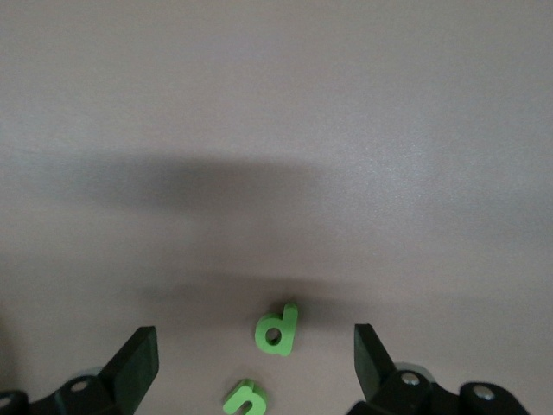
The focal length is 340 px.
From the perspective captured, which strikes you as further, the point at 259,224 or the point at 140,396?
the point at 259,224

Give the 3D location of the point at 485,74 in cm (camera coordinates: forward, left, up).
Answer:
(20.2, -12.6, 8.2)

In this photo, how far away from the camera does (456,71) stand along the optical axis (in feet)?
0.664

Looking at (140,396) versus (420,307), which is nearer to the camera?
(140,396)

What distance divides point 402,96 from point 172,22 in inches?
5.88

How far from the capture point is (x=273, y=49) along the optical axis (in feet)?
0.672

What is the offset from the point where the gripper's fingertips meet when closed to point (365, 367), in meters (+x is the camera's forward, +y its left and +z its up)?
(-0.034, -0.045, -0.002)

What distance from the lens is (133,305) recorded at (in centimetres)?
22.3

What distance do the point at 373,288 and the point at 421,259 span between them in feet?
0.116

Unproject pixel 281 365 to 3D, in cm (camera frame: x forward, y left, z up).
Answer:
(22.3, -0.2, -10.5)

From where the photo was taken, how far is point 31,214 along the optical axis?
22.0 centimetres

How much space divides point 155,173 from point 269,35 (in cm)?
11.1

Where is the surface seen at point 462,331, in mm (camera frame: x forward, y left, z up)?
(217, -121, -80)

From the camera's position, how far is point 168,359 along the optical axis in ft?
0.740

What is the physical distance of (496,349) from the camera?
0.218 m

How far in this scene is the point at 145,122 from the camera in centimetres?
21.2

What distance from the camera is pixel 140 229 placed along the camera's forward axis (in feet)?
0.715

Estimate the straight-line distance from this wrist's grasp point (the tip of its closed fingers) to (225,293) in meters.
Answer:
0.061

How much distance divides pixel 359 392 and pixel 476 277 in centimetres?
10.8

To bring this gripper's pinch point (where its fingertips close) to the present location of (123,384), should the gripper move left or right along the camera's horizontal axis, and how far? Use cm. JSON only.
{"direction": "left", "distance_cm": 4.4}

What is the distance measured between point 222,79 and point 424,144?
0.433 feet

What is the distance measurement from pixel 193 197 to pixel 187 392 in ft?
0.441

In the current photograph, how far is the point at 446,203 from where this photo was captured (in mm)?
210

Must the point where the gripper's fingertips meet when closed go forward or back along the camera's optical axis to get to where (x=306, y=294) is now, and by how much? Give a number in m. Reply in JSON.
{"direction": "forward", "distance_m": 0.055}
